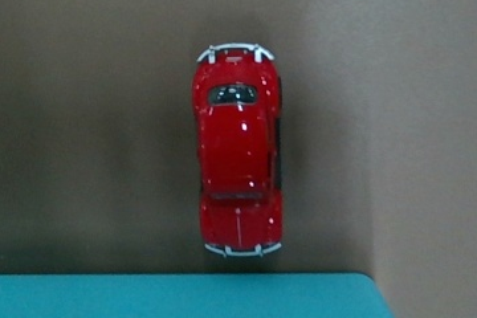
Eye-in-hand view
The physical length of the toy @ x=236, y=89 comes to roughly 11.3 cm.
